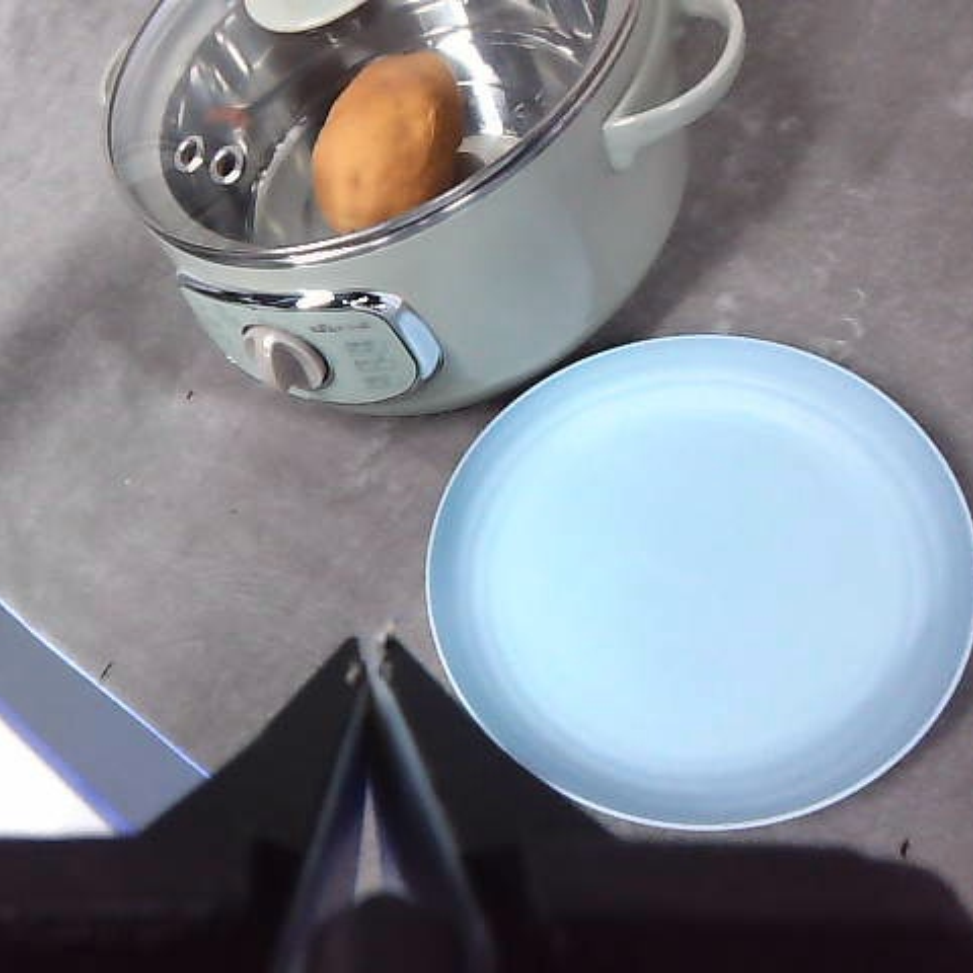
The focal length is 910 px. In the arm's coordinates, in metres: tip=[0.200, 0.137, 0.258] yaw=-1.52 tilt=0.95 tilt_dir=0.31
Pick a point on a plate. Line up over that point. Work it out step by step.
Plate: pixel (704, 578)
Going straight down, the gripper lands at: (586, 887)
Gap right in the picture ~ 0.060 m
Gap up in the picture ~ 0.110 m
Picture right, in the arm's axes = (cos(yaw), sin(yaw)) = (cos(-1.52), sin(-1.52)) = (0.051, -0.999)
Picture up, in the arm's axes = (-sin(yaw), cos(yaw)) = (0.999, 0.051)
Move = gap right * picture right + gap up * picture up = 0.060 * (0.051, -0.999) + 0.110 * (0.999, 0.051) = (0.113, -0.054) m
New position = tip + move = (0.200, 0.137) + (0.113, -0.054) = (0.313, 0.083) m
Distance to move = sqrt(0.113**2 + (-0.054)**2) = 0.125 m
Lined up to begin with (within 0.02 m)? 0.125 >= 0.02, so no
